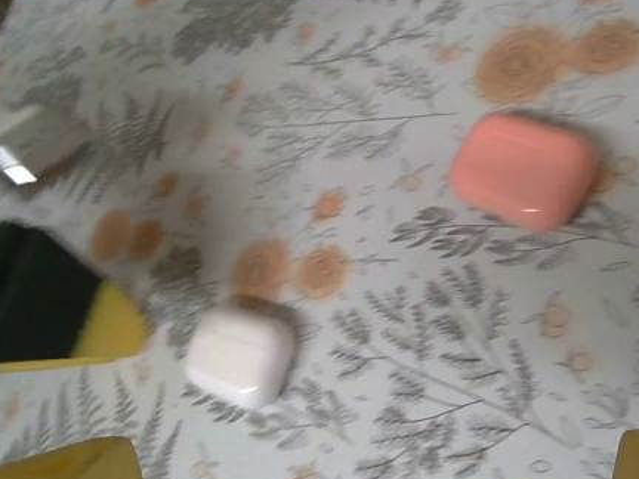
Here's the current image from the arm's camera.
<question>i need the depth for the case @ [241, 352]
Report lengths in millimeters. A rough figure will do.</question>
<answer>279mm</answer>
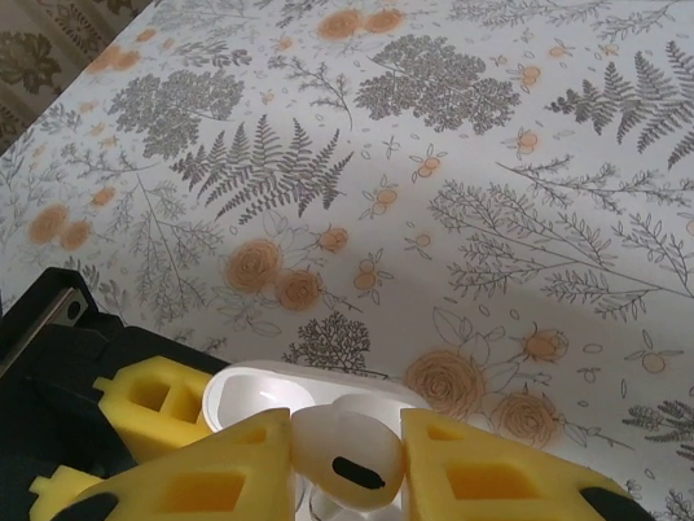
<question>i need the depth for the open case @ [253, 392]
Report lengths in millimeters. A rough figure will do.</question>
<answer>131mm</answer>
